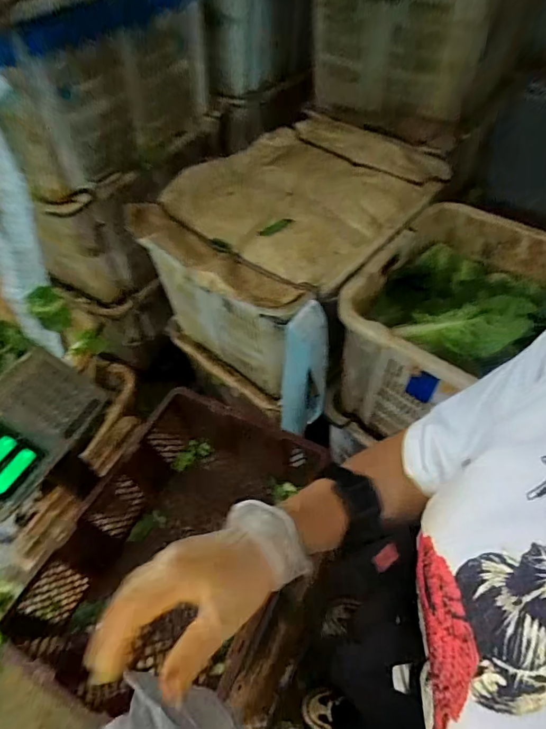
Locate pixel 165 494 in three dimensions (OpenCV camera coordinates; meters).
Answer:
(-0.215, 0.258, 0.802)

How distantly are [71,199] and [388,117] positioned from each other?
0.80 meters

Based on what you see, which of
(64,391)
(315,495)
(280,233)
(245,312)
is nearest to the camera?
(315,495)

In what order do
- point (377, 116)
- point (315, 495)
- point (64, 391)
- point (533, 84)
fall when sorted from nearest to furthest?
point (315, 495)
point (64, 391)
point (377, 116)
point (533, 84)

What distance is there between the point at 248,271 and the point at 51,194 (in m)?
0.52

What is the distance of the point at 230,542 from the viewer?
0.948 feet

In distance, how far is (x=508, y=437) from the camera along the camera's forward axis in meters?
0.24

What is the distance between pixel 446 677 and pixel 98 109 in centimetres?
107.9

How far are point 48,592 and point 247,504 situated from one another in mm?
537

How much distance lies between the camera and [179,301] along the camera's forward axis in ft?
3.25

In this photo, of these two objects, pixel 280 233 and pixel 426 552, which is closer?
pixel 426 552

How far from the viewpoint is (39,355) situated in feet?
2.15

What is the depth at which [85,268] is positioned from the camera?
3.810 feet

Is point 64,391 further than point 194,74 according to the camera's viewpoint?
No

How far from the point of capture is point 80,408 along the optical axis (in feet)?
2.15

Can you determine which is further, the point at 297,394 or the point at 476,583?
the point at 297,394

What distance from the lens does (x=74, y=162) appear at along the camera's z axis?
0.89 m

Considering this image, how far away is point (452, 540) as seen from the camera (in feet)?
0.80

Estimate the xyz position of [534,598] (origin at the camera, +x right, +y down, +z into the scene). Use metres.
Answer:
(0.127, 0.113, 0.195)

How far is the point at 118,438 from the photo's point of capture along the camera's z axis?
100.5cm

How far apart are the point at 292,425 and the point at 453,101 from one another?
3.255 feet

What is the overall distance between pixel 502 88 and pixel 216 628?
5.003ft

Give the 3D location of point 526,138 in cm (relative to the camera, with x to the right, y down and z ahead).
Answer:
(87.8, -78.1, 138.9)
